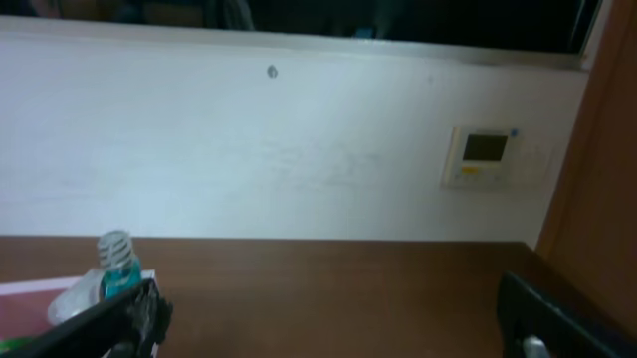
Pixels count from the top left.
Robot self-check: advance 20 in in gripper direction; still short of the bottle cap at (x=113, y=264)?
No
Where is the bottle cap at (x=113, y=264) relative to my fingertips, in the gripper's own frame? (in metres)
0.216 m to the left, 0.154 m down, 0.198 m forward
